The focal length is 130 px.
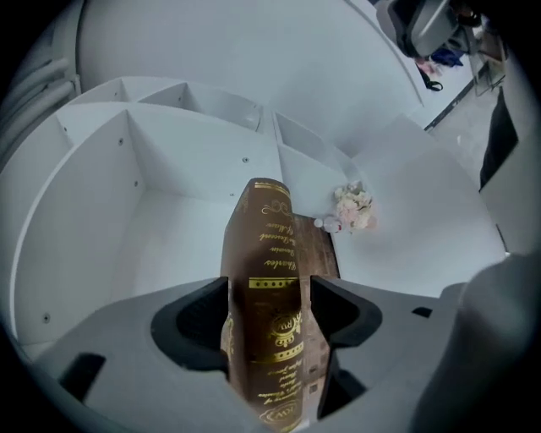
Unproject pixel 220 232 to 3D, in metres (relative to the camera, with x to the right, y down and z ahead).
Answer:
(-0.142, 0.045, 0.342)

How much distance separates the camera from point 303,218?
0.610 metres

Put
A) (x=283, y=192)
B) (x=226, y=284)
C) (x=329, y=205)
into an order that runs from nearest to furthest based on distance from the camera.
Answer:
(x=226, y=284)
(x=283, y=192)
(x=329, y=205)

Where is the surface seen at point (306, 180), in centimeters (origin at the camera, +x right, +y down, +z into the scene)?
(10.2, -10.2, 35.1)

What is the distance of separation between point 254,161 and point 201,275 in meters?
0.291

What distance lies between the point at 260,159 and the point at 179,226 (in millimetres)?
266

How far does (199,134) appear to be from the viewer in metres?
0.201

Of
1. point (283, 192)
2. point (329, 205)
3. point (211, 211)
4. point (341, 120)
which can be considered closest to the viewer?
point (283, 192)

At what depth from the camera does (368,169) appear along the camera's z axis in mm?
525

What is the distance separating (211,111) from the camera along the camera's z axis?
35.9 centimetres

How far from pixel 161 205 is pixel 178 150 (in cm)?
17.1

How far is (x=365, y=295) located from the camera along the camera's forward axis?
0.065 metres

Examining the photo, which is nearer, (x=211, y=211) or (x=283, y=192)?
(x=283, y=192)

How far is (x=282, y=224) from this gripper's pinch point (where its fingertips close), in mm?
46

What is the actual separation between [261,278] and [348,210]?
1.042 feet

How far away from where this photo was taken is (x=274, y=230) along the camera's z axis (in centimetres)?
10.9

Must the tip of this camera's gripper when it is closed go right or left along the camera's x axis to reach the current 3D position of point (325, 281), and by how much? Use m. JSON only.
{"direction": "right", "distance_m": 0.039}

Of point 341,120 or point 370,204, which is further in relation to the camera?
point 341,120

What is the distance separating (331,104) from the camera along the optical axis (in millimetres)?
491

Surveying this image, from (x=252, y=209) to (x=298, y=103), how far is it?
27.67 inches

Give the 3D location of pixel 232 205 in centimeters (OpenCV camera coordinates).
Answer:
(-12.5, -3.5, 39.7)

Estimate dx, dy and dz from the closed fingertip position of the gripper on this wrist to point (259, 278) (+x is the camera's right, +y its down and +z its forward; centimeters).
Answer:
(-1.7, -0.3, -1.3)

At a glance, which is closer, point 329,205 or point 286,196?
point 286,196

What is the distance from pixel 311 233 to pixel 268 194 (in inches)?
20.36

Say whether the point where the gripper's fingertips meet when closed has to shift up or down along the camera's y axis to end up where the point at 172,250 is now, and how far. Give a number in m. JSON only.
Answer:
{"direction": "down", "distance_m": 0.031}

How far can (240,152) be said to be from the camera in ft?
0.809

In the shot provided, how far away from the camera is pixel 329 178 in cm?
34.7
